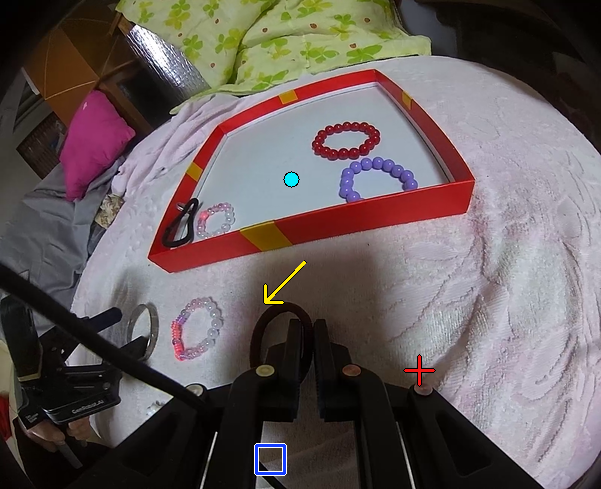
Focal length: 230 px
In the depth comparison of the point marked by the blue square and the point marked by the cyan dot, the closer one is the point marked by the blue square.
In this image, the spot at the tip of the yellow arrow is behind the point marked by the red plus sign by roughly 5.4 cm.
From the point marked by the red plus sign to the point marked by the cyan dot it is 17.4 cm.
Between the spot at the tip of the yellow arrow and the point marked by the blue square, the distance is 10.2 cm.
